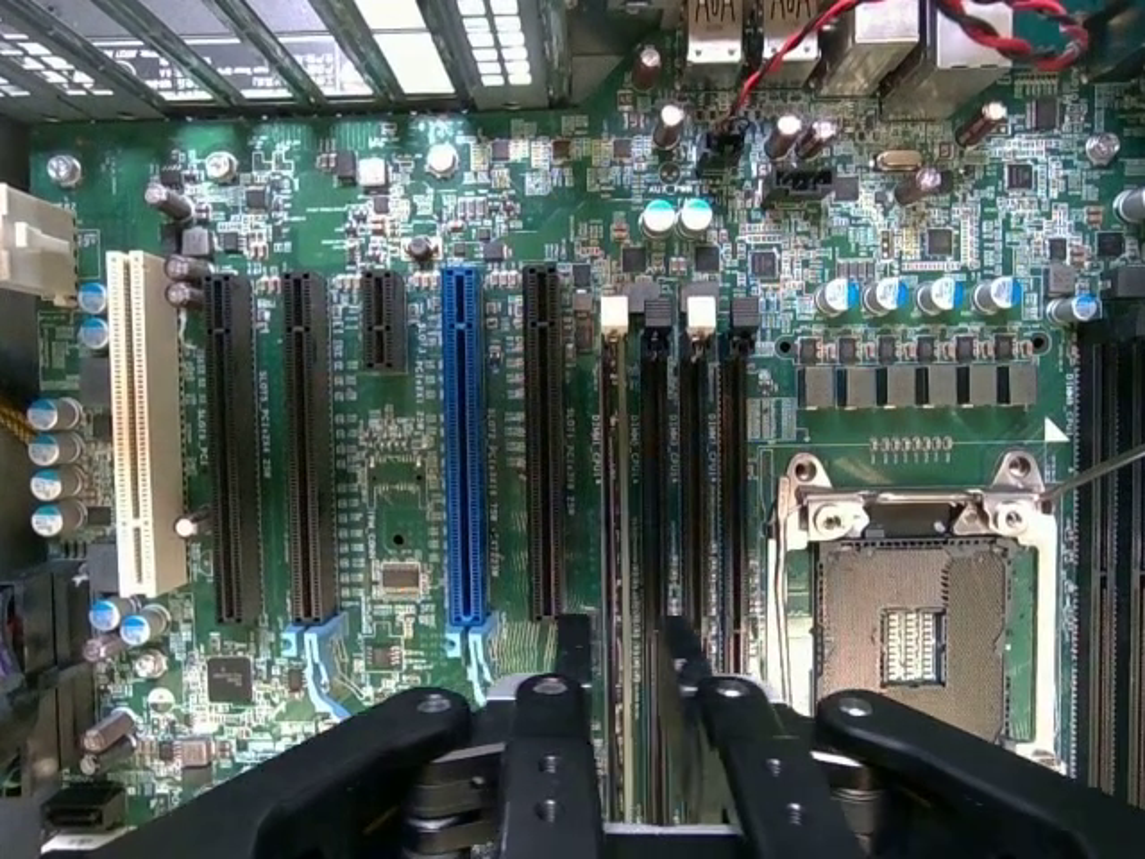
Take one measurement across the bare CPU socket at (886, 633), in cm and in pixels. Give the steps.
True size ≈ 4.9 cm
Endpoints: (818, 629), (1002, 640)
Size in the image = √((1002 − 818)² + (640 − 629)²) = 184 px
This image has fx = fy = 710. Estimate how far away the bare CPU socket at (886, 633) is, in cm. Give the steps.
Distance = focal length × true size ÷ size in the image = 710 × 4.9 ÷ 184 = 18.9 cm
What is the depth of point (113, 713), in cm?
18.9
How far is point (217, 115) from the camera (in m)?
0.185
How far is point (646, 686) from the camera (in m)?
0.185
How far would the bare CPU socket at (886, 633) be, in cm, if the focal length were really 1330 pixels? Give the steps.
Distance = focal length × true size ÷ size in the image = 1330 × 4.9 ÷ 184 = 35.4 cm
